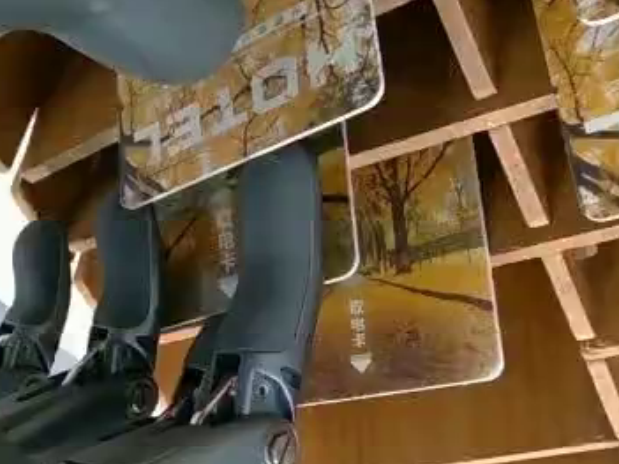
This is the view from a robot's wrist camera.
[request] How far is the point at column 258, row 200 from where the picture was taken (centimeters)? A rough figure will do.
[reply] about 13 cm
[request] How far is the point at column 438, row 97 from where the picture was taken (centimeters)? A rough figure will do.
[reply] about 14 cm
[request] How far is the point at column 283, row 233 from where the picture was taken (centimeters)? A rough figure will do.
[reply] about 13 cm
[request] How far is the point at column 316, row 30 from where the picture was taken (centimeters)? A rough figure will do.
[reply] about 13 cm
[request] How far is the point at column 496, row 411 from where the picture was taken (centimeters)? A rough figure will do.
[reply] about 18 cm
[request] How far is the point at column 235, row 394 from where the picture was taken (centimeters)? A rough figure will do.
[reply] about 13 cm
